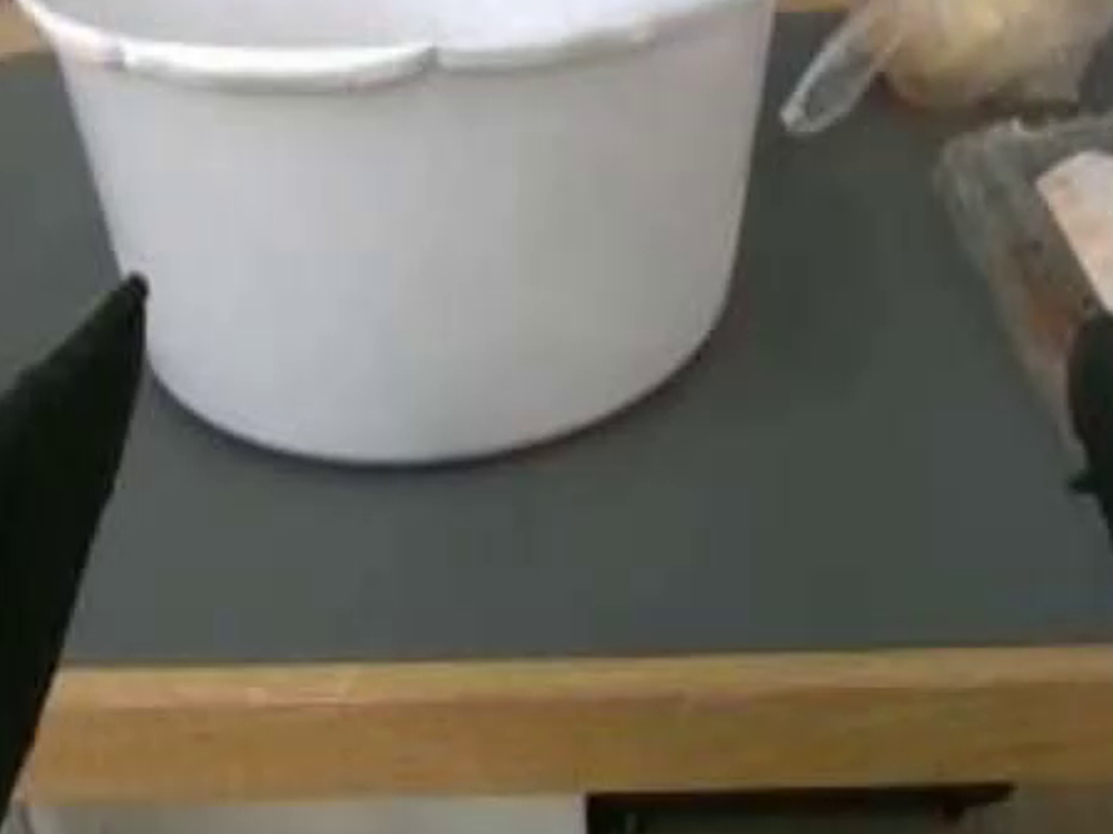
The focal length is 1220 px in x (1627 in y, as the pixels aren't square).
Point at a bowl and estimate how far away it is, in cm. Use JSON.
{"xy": [426, 137], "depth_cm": 28.1}
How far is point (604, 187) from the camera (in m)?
0.302
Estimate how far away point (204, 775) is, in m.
0.277
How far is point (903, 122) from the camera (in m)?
0.502
